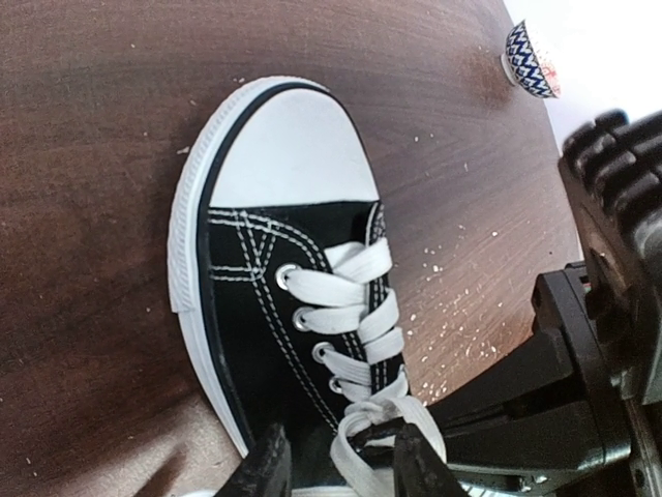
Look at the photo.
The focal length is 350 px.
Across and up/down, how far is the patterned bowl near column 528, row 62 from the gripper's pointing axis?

Right: 9 inches, then up: 7 inches.

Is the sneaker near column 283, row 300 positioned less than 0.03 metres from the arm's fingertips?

No.

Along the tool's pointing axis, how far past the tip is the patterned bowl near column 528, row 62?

About 13 inches.

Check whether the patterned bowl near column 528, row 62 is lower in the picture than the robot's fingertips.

No.

